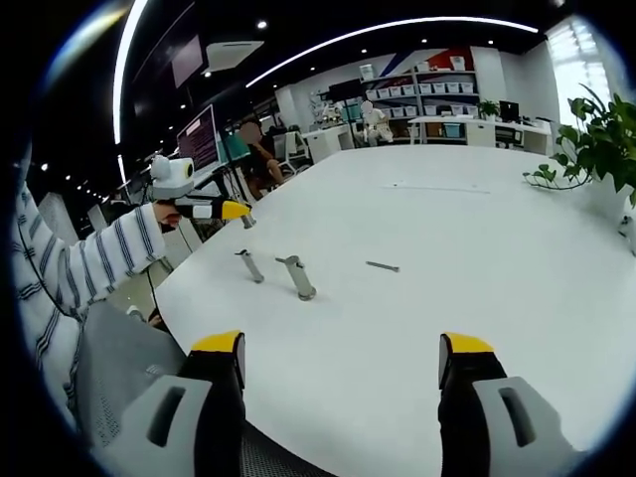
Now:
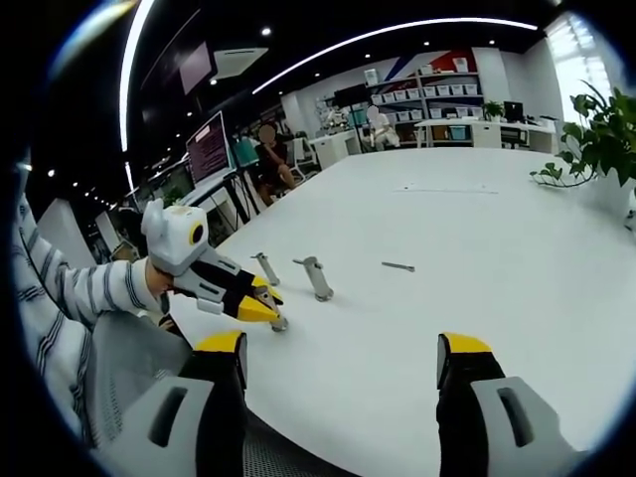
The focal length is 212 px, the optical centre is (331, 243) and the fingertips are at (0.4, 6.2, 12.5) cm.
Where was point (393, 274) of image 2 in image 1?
[378, 274]
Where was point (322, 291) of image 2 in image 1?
[305, 290]
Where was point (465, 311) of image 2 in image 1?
[452, 312]
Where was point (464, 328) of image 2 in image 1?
[459, 327]
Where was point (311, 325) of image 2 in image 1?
[294, 324]
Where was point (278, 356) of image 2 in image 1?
[262, 353]
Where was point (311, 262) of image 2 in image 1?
[293, 261]
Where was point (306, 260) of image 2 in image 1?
[288, 259]
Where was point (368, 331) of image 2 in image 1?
[350, 331]
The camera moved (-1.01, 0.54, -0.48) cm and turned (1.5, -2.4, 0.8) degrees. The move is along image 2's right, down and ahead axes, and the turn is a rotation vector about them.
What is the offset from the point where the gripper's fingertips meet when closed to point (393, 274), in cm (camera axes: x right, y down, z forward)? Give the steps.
Same point in image 1: (378, 274)
Lens distortion: small
Corrected for the turn = (378, 274) rotated by (-1.5, 2.4, -0.8) degrees = (388, 279)
Parallax in x = 388 - 393 = -5 px, too small to triangulate
Depth by eye ≈ 29.1 cm
Right of the camera ≈ 9.0 cm
Down from the camera ≈ 4.5 cm
Offset = (right, down, depth) - fingertips = (9.0, 4.5, 29.1) - (0.4, 6.2, 12.5) = (8.6, -1.7, 16.6) cm
Between the fingers? no
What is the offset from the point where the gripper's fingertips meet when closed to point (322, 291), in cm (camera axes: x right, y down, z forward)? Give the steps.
Same point in image 1: (305, 290)
Lens distortion: small
Corrected for the turn = (305, 290) rotated by (-1.5, 2.4, -0.8) degrees = (315, 296)
Parallax in x = 315 - 322 = -7 px, too small to triangulate
Depth by eye ≈ 28.3 cm
Right of the camera ≈ -1.2 cm
Down from the camera ≈ 6.6 cm
Offset = (right, down, depth) - fingertips = (-1.2, 6.6, 28.3) - (0.4, 6.2, 12.5) = (-1.6, 0.4, 15.8) cm
Between the fingers? no
